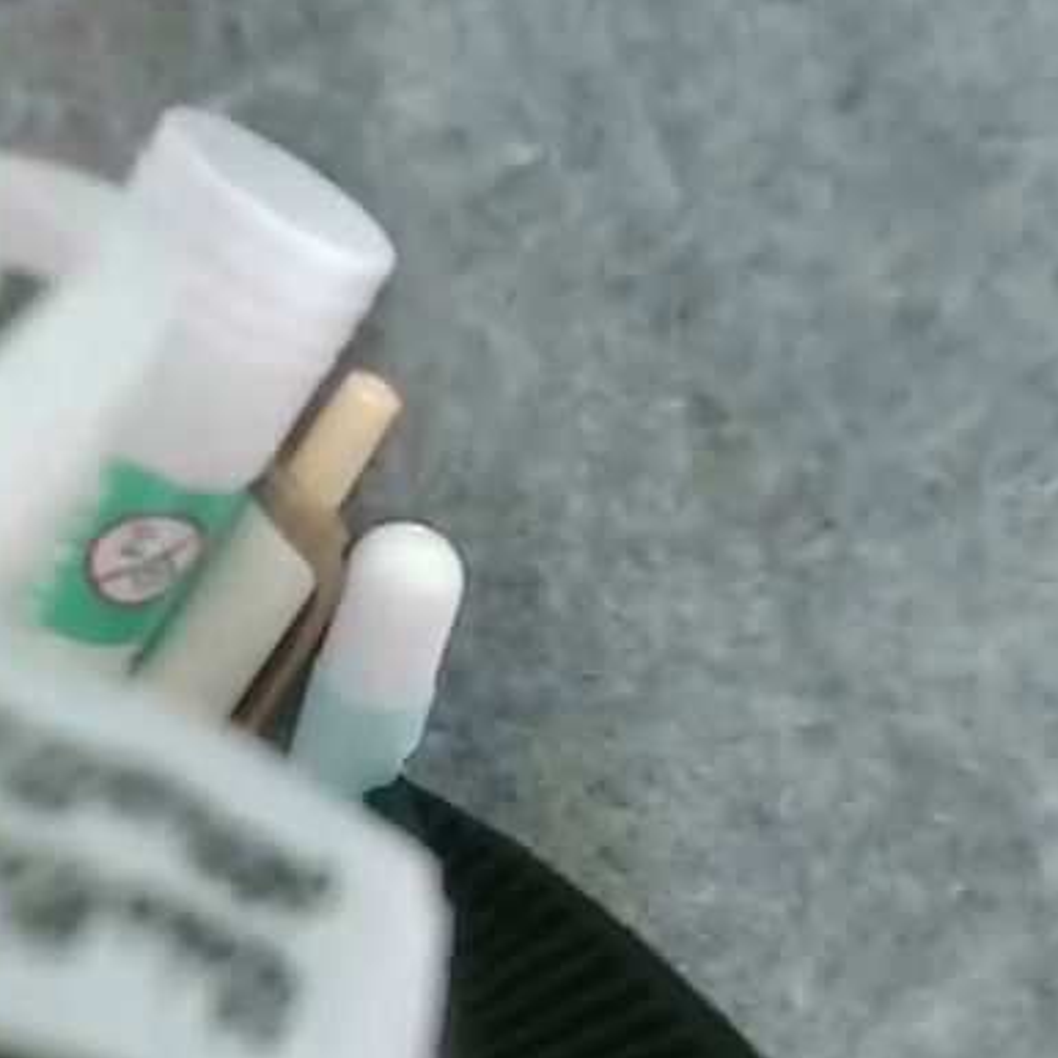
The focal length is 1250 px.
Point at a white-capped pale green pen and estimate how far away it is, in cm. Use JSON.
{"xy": [394, 611], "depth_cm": 10.7}
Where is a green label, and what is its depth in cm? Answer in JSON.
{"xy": [138, 550], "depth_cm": 9.8}
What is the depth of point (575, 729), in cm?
12.0
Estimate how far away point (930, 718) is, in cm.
11.6
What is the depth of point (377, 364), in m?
0.100
